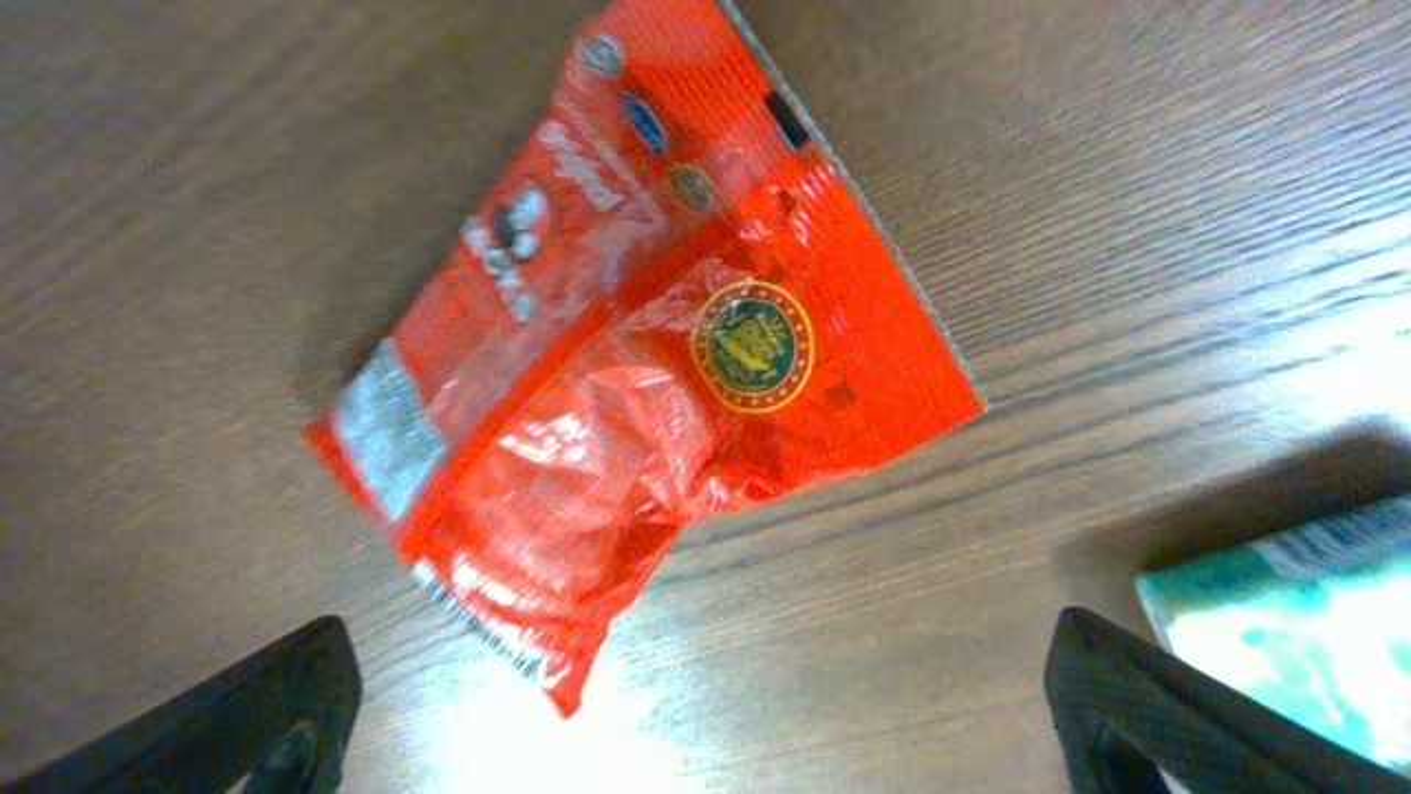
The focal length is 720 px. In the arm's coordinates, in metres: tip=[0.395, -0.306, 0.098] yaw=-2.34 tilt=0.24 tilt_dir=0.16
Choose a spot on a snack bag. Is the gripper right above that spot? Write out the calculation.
Snack bag: pixel (664, 356)
Going straight down, the gripper lands at: (760, 471)
Gap right in the image ≈ -0.020 m
Gap up in the image ≈ 0.025 m
Image right, in the arm's axes = (cos(yaw), sin(yaw)) = (cos(-2.34), sin(-2.34)) = (-0.696, -0.718)
Image up, in the arm's axes = (-sin(yaw), cos(yaw)) = (0.718, -0.696)
Move = gap right × image right + gap up × image up = -0.020 × (-0.696, -0.718) + 0.025 × (0.718, -0.696) = (0.032, -0.003) m
New position = tip + move = (0.395, -0.306) + (0.032, -0.003) = (0.427, -0.309) m
Length of the move = √(0.032² + (-0.003)²) = 0.032 m
Lined up (within 0.02 m)? 0.032 ≥ 0.02, so no
